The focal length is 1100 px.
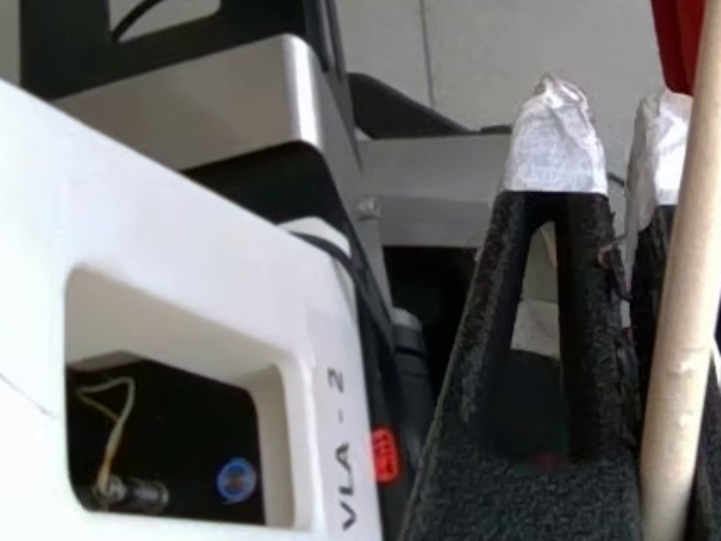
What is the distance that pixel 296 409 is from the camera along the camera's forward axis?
1.365 feet

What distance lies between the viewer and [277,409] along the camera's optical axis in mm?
424

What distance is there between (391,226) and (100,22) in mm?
239

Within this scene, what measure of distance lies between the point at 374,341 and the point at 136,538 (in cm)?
19.6

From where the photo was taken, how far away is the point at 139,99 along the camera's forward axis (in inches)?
20.16

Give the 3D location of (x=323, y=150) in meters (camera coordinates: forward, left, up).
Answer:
(0.484, 0.014, 0.053)

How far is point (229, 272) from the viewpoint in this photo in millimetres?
374

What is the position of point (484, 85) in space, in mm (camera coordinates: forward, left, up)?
(1006, -117, 171)

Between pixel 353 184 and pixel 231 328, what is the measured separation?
0.485 feet

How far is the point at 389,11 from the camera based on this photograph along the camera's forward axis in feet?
3.508

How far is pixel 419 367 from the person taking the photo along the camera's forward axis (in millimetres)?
579

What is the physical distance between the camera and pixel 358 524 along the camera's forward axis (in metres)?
0.430

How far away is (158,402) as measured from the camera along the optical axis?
49.5 cm

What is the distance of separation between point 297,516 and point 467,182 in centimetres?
34.7

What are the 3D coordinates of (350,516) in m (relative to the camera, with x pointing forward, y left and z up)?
(0.422, 0.002, -0.090)

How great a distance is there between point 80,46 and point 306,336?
0.212 m

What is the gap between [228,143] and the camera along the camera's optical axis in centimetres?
49.0

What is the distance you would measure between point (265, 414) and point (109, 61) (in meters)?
0.199
